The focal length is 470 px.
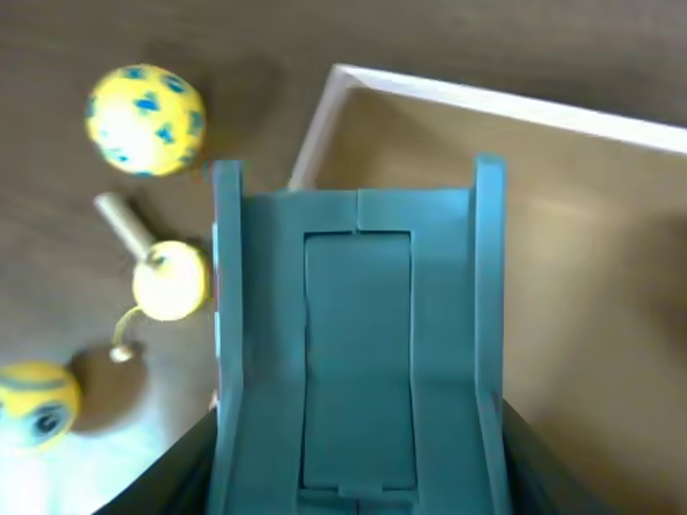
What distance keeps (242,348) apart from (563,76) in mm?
250

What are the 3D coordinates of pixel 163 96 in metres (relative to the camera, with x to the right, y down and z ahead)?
(-0.105, -0.094, 0.269)

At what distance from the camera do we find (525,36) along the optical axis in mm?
263

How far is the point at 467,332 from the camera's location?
0.07 meters

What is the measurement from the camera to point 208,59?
32.8 centimetres

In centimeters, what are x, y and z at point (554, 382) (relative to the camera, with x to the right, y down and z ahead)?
(10.5, 6.2, 23.0)

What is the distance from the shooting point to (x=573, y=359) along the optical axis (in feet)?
0.75

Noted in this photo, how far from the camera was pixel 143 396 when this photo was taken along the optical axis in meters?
0.30

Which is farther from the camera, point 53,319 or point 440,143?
point 53,319

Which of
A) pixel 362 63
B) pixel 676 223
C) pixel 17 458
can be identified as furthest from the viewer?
pixel 17 458

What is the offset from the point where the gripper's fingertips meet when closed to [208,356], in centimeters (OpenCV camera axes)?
(-8.4, 2.8, 19.6)

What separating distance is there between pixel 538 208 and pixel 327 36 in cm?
17.4

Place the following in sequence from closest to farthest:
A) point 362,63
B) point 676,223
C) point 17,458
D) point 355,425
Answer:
point 355,425, point 676,223, point 362,63, point 17,458

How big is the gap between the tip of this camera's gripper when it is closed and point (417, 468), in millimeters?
29

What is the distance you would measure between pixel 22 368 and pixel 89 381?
0.04 m

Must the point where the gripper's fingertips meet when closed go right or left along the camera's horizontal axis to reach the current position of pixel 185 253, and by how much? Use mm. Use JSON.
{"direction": "left", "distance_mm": 100}

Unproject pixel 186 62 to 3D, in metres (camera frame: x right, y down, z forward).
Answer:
(-0.113, -0.141, 0.334)

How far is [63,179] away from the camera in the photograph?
351 mm

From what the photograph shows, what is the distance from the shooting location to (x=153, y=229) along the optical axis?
12.53 inches

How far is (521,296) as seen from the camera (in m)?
0.24

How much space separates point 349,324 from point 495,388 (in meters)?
0.03

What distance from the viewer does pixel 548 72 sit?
10.05 inches

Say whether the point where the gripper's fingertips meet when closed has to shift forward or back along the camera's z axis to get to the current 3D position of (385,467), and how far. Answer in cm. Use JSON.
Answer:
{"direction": "back", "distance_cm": 2.5}

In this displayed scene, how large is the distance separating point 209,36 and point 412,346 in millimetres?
327

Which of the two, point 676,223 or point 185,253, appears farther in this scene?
point 185,253

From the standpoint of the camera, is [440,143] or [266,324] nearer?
[266,324]

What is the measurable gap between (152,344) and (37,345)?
100 millimetres
